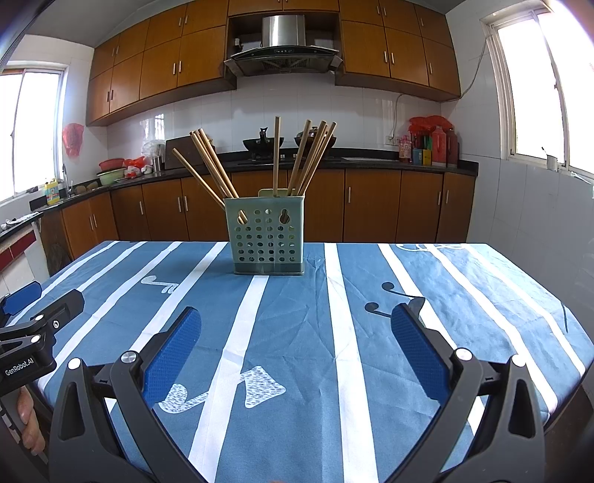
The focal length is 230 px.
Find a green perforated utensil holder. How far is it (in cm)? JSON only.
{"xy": [267, 245], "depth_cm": 38.1}
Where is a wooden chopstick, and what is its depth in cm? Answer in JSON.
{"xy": [275, 193], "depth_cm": 34.4}
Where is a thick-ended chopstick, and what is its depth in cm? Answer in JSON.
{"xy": [310, 175], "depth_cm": 33.2}
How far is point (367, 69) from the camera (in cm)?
129.2
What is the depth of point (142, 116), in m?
1.682
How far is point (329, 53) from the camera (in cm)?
119.9
